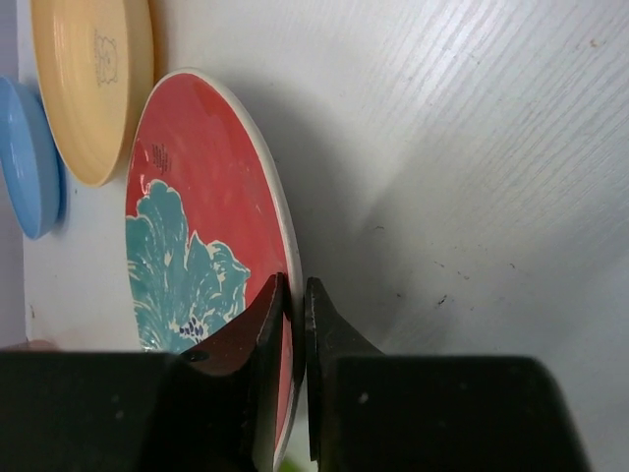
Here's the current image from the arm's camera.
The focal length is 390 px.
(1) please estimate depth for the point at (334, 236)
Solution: 0.168m
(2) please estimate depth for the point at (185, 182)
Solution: 0.216m
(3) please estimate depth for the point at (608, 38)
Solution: 0.094m
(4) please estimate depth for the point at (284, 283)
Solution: 0.140m
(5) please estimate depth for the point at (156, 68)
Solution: 0.243m
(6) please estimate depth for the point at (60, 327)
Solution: 0.586m
